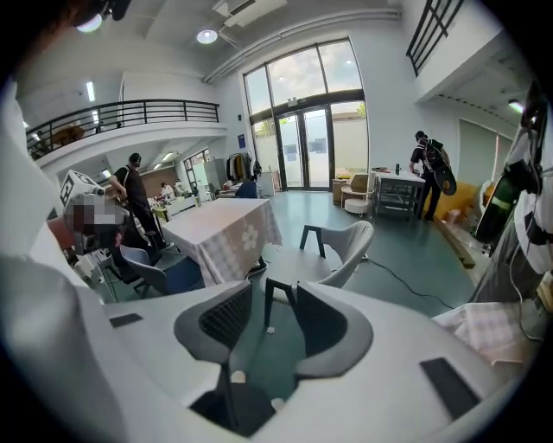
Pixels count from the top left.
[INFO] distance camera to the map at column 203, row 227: No map in this image
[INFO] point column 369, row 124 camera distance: 219 centimetres
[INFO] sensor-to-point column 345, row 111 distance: 254 centimetres
